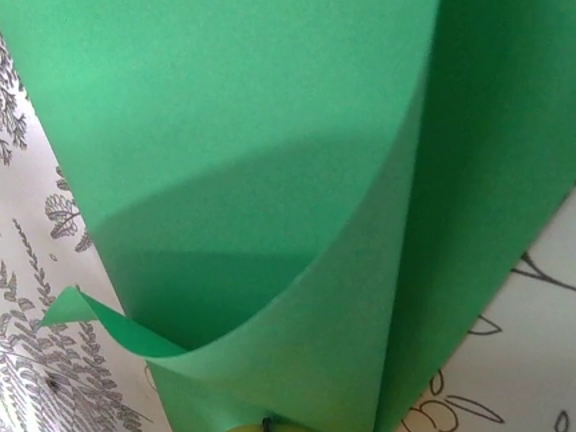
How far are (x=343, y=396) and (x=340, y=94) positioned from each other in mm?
42

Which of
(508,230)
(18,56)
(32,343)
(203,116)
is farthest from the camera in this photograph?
(32,343)

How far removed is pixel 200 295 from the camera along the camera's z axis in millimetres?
91

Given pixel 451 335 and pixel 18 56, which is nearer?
pixel 451 335

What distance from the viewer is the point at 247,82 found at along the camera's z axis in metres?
0.07

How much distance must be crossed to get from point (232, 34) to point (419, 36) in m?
0.03

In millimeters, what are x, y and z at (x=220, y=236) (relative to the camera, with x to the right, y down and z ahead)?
(-11, 3, 82)

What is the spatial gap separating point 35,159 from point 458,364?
9.7cm

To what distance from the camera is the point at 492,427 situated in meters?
0.06

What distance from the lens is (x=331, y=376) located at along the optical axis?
2.87 inches

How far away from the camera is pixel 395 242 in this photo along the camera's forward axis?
62mm

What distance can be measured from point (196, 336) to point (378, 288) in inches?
1.77

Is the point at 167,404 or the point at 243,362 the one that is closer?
the point at 243,362

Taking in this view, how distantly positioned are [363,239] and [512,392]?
2.5 cm

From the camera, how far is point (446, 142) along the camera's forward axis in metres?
0.06

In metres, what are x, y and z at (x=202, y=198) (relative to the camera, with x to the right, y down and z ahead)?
(-0.014, -0.003, 0.082)

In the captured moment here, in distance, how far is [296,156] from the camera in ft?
0.22

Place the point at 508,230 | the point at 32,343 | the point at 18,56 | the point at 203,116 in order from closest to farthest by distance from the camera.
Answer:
the point at 508,230, the point at 203,116, the point at 18,56, the point at 32,343

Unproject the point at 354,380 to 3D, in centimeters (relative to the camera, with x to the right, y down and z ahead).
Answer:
(0.9, 2.3, 7.2)

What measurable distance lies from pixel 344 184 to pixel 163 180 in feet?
0.12

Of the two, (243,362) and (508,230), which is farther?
(243,362)

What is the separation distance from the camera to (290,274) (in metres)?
0.08

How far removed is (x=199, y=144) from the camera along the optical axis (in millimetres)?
78
